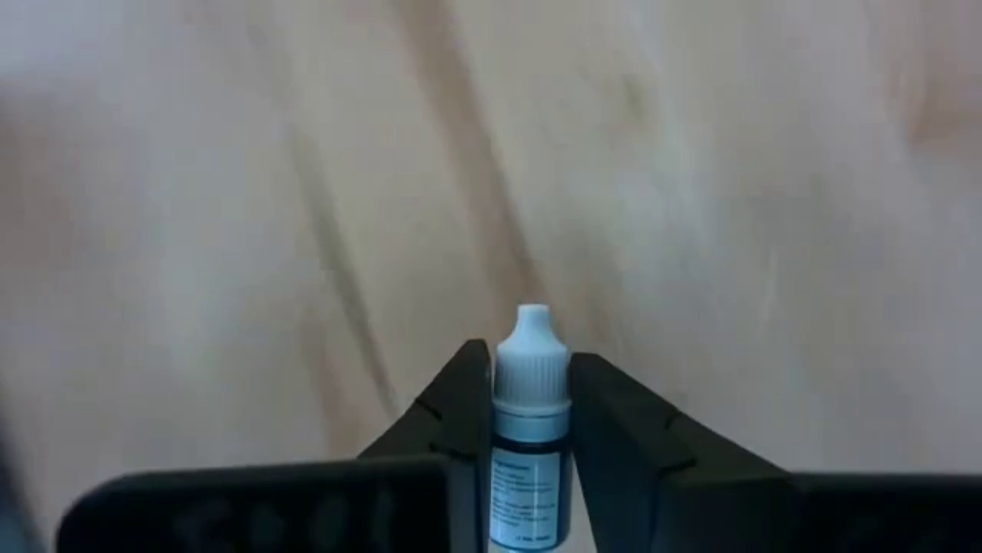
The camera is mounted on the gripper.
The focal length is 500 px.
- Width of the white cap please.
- Approximately 1.4 cm
